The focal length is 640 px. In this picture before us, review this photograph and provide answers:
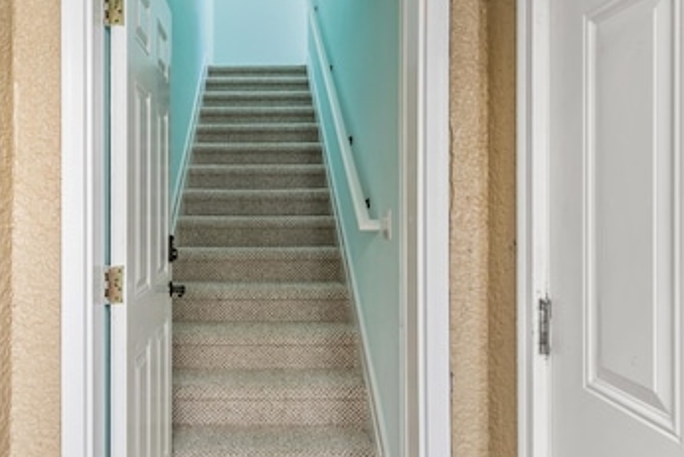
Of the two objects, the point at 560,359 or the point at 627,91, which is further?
the point at 560,359

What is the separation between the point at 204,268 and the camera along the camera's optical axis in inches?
131

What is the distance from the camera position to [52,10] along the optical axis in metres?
1.28

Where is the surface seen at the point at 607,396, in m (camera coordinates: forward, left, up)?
(1.00, -0.37, -0.24)

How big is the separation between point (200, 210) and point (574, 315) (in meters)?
3.01

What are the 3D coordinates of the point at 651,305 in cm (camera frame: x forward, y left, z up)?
(90, -39, -10)

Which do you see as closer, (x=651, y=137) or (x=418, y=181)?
(x=651, y=137)

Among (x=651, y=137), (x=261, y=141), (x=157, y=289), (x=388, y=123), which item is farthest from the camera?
(x=261, y=141)

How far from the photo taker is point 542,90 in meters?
1.16

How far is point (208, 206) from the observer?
12.6ft

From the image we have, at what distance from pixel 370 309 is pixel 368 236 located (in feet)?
1.01

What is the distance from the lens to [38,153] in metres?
1.29

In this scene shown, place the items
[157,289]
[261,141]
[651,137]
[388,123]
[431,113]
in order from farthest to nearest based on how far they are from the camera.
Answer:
[261,141], [388,123], [157,289], [431,113], [651,137]

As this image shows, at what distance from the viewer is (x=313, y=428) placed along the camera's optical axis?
273 centimetres

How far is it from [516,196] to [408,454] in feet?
2.14

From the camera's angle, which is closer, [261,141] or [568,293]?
[568,293]

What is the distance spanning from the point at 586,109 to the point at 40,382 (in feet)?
3.81

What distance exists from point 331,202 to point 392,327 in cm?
156

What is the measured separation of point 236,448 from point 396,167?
4.14ft

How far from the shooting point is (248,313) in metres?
3.10

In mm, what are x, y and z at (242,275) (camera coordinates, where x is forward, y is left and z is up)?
(3358, 536, -250)

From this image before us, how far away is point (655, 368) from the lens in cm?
89

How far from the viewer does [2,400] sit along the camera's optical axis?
1245 millimetres
